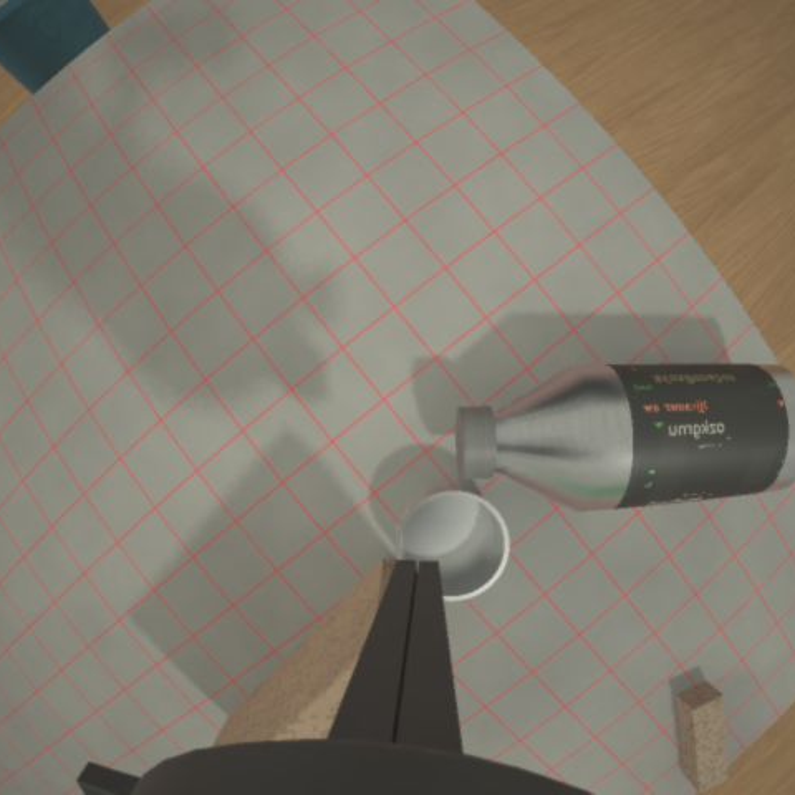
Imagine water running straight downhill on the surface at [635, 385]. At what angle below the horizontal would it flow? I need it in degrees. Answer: 44°
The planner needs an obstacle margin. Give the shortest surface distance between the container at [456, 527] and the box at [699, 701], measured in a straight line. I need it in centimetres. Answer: 14.4 centimetres
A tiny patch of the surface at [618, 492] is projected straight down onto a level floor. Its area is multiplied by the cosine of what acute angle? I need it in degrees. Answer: 43°
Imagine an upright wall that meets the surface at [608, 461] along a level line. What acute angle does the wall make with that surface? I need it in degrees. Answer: 76°
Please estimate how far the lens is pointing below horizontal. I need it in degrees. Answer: 88°
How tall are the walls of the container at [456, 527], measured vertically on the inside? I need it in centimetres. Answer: 2.2 centimetres
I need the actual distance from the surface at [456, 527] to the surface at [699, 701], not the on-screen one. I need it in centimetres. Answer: 17.2 centimetres
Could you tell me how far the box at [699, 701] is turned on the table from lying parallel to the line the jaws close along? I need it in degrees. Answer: 75°
